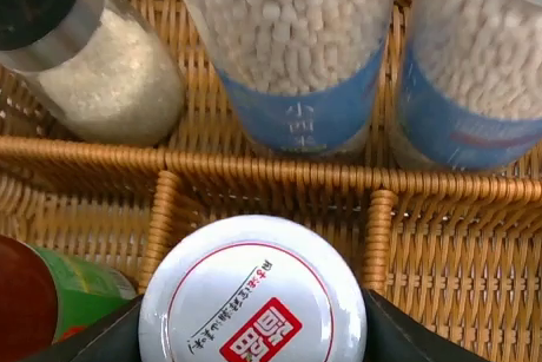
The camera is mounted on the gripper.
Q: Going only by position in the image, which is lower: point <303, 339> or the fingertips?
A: In the image, point <303, 339> appears lower than the fingertips.
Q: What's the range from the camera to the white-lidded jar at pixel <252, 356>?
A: Its depth is about 114 millimetres.
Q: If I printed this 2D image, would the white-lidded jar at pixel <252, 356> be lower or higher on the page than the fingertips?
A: The white-lidded jar at pixel <252, 356> is lower in the 2D image.
